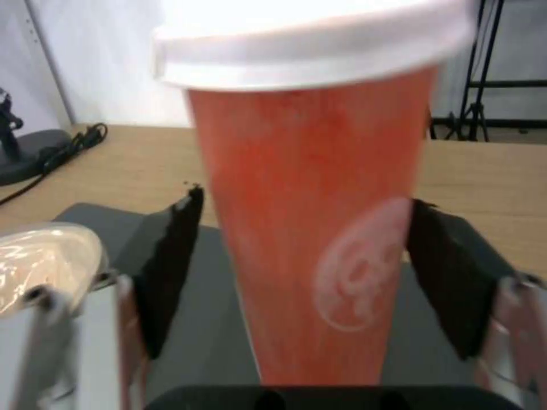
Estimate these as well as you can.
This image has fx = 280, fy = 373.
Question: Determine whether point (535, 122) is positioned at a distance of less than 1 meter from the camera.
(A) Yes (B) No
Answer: B

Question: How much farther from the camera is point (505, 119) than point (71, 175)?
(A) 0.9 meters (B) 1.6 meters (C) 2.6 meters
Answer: B

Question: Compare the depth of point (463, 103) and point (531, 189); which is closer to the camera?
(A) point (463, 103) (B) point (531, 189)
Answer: B

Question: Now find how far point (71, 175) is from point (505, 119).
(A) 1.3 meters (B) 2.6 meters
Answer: B

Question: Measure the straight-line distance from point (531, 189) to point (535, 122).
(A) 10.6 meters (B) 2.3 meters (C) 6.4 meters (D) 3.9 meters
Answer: B

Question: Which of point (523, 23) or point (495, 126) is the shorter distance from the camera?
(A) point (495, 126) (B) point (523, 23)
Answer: B

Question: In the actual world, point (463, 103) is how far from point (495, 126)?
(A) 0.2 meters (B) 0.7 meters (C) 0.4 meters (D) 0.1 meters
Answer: C

